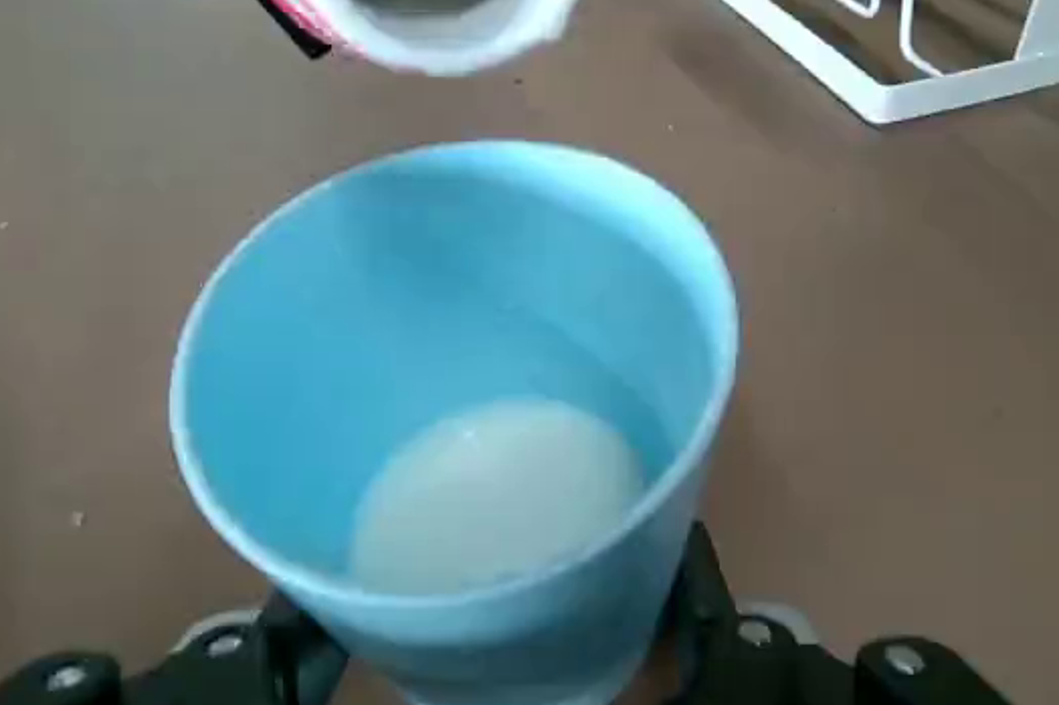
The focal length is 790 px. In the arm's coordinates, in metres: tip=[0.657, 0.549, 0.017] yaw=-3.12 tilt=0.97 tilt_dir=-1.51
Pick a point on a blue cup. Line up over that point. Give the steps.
Blue cup: at (459, 433)
Going straight down, the gripper lands at: (517, 548)
Error right in the image ≈ -0.011 m
Error up in the image ≈ 0.017 m
Image right, in the arm's axes = (cos(yaw), sin(yaw)) = (cos(-3.12), sin(-3.12)) = (-1.000, -0.022)
Image up, in the arm's axes = (-sin(yaw), cos(yaw)) = (0.022, -1.000)
Move = error right · image right + error up · image up = -0.011 · (-1.000, -0.022) + 0.017 · (0.022, -1.000) = (0.011, -0.017) m
Goal = tip + move = (0.657, 0.549) + (0.011, -0.017) = (0.668, 0.532) m
Distance to move = √(0.011² + (-0.017)²) = 0.02025 m
Lined up before moving (within 0.02 m)? 0.02025 ≥ 0.02, so no
